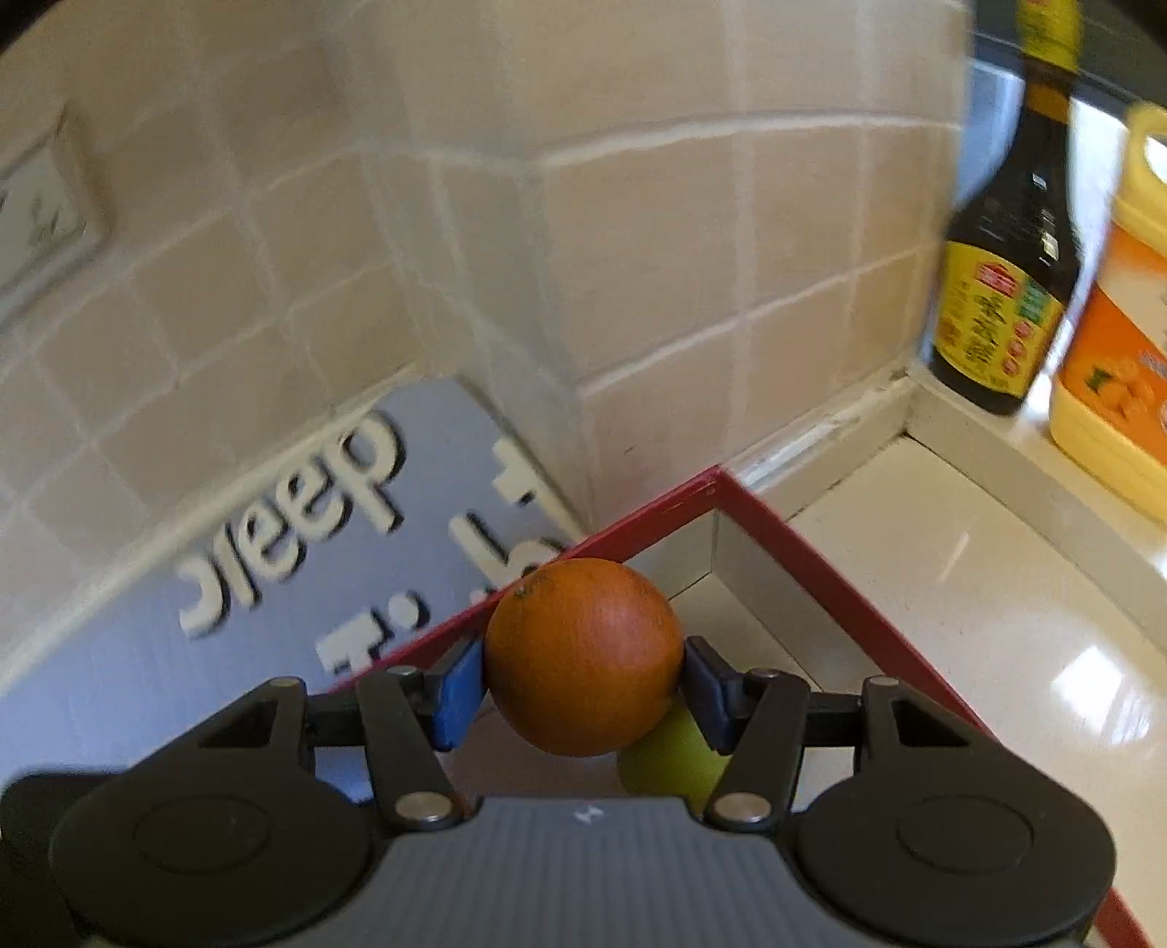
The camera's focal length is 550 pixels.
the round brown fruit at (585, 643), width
Something like 4.6 cm.
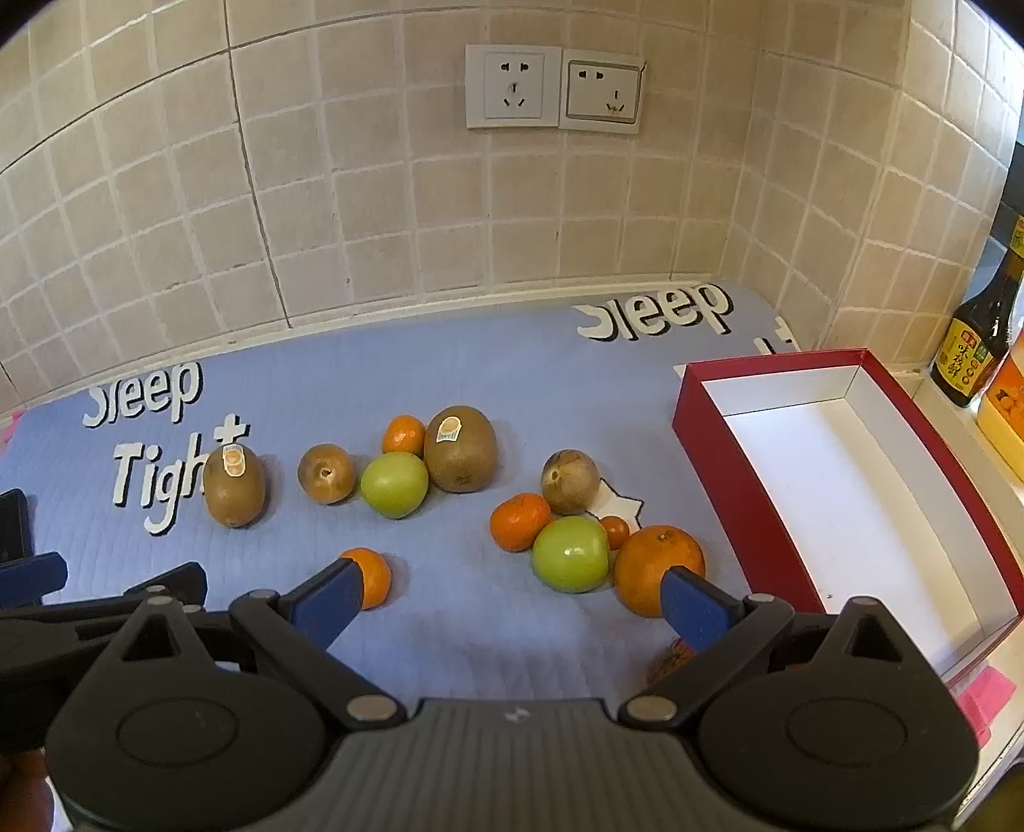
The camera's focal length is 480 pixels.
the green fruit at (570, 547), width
Something like 4.7 cm.
